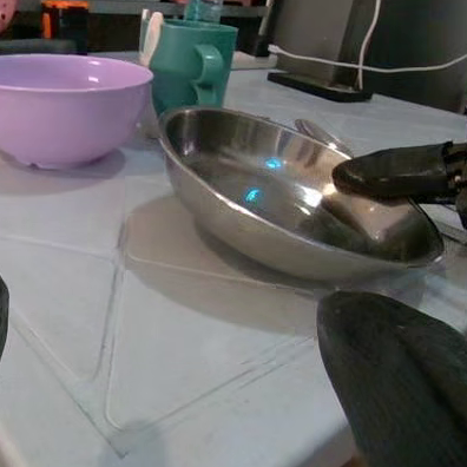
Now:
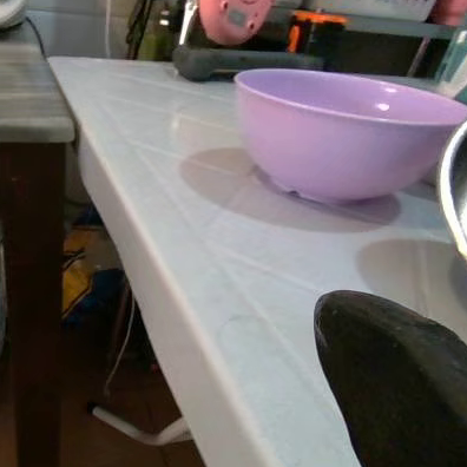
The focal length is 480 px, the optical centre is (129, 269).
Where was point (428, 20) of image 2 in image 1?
[163, 0]
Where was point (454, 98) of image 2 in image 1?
[148, 65]
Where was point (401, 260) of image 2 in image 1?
[116, 204]
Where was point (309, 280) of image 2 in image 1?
[34, 235]
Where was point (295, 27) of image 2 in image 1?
[46, 14]
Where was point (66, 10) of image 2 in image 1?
out of view
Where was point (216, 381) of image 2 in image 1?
out of view
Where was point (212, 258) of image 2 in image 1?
out of view
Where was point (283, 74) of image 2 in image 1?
[6, 60]
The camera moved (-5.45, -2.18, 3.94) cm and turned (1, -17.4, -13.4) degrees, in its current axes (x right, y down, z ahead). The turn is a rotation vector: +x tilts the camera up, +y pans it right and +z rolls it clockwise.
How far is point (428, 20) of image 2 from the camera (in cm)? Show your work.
Same point in image 1: (163, 0)
Lens distortion: small
With the camera's turn undone = (163, 0) rotated by (-1, 17.4, 13.4) degrees = (383, 21)
Parallax in x = 383 − 428 = -45 px
Pixels from centre = 383 − 129 = 254 px
Depth = (focal length × move right − pixels from centre × move ahead) ÷ parallax = (480 × (-5.45) − 254 × 3.94) ÷ (-45) = (-2616 − 1000.76) ÷ (-45) = -3616.76 ÷ (-45) = 80.4 cm
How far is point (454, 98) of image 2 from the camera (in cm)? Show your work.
Same point in image 1: (148, 65)
Lens distortion: small
With the camera's turn undone = (148, 65) rotated by (-1, 17.4, 13.4) degrees = (349, 88)
Parallax in x = 349 − 454 = -105 px
Pixels from centre = 349 − 129 = 220 px
Depth = (focal length × move right − pixels from centre × move ahead) ÷ parallax = (480 × (-5.45) − 220 × 3.94) ÷ (-105) = (-2616 − 866.8) ÷ (-105) = -3482.8 ÷ (-105) = 33.2 cm
